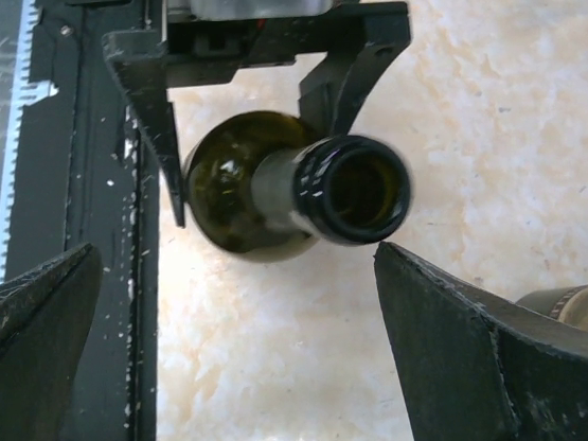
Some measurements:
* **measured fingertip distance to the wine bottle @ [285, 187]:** 32 mm
